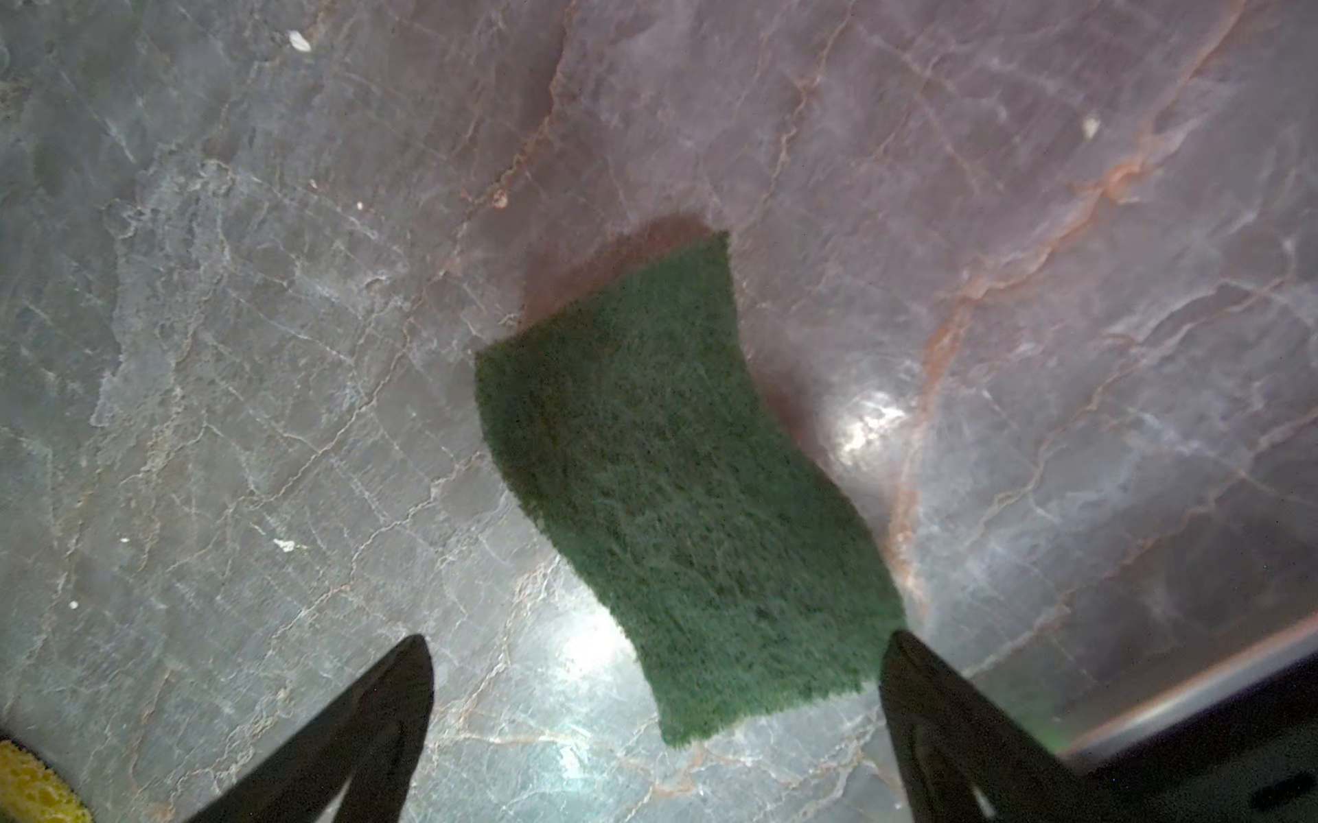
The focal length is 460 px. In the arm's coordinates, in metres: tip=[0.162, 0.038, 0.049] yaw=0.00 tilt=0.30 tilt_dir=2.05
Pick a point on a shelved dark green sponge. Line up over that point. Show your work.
Shelved dark green sponge: at (711, 535)
Spot straight below the gripper: (665, 601)
Gap right in the picture ~ 0.011 m
Gap up in the picture ~ 0.017 m
Picture right, in the arm's axes = (cos(yaw), sin(yaw)) = (cos(0.00), sin(0.00)) = (1.000, 0.000)
Picture up, in the arm's axes = (-sin(yaw), cos(yaw)) = (0.000, 1.000)
Move = gap right * picture right + gap up * picture up = 0.011 * (1.000, 0.000) + 0.017 * (0.000, 1.000) = (0.011, 0.017) m
Goal = tip + move = (0.162, 0.038) + (0.011, 0.017) = (0.173, 0.055) m
Length of the move = sqrt(0.011**2 + 0.017**2) = 0.02025 m
Lined up before moving (within 0.02 m)? 0.02025 >= 0.02, so no
